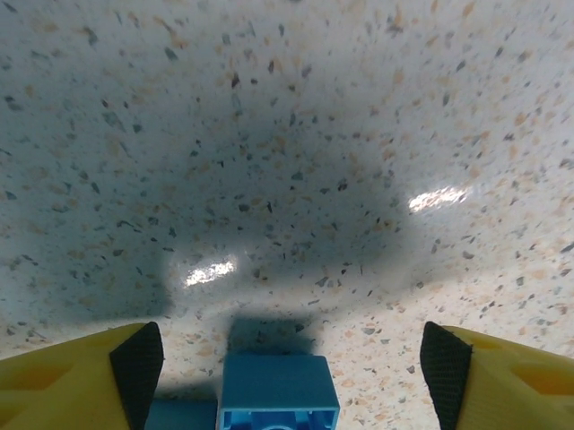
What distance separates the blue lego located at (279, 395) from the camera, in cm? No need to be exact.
Close to 9cm.
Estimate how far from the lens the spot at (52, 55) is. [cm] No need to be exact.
Roughly 8cm from the viewpoint.
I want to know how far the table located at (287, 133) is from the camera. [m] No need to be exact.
It's 0.09m away.
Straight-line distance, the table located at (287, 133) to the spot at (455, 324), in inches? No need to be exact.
Roughly 3in in a straight line.
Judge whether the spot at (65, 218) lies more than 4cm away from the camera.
yes
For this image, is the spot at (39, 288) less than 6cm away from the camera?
no
